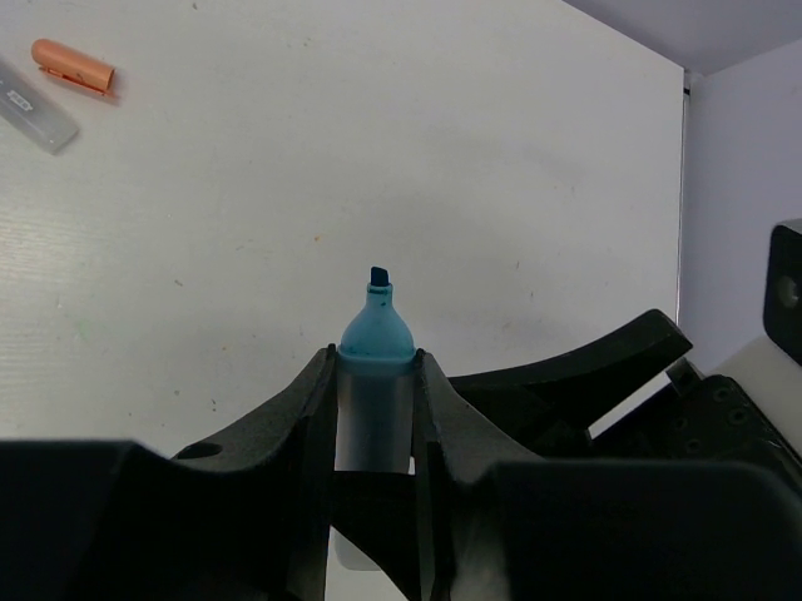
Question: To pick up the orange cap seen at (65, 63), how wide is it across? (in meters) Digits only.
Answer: 0.02

